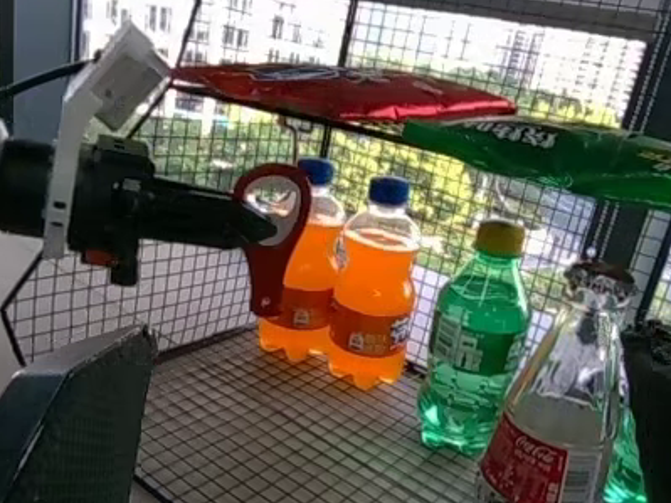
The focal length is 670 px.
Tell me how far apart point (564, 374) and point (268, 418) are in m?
0.223

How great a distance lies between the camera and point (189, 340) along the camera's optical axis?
0.513 metres

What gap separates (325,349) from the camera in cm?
52.2

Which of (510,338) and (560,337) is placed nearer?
(560,337)

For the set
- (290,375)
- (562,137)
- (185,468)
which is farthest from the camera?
(290,375)

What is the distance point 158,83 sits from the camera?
12.25 inches

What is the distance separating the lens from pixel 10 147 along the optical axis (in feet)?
1.046

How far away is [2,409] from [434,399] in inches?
15.23

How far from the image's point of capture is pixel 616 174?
0.819 feet

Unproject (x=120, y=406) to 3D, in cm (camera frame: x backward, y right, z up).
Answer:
(-8.7, -2.9, -2.1)

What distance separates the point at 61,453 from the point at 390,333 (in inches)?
16.71

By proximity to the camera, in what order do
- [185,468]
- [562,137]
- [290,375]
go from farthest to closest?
1. [290,375]
2. [185,468]
3. [562,137]

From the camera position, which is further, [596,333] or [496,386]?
[496,386]

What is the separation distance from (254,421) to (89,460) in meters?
0.372

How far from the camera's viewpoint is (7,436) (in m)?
0.064

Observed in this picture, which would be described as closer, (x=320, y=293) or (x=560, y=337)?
(x=560, y=337)

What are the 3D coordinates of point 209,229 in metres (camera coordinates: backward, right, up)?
(-0.350, -0.066, 0.011)

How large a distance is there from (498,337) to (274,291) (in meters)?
0.139

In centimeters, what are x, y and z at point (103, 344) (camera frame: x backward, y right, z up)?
(-8.7, -3.1, -1.2)

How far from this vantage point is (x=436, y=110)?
396 mm

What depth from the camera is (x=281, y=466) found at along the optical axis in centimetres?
39.4

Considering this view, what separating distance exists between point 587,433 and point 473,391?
0.143 metres

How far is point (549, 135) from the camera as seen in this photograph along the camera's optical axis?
0.916 feet
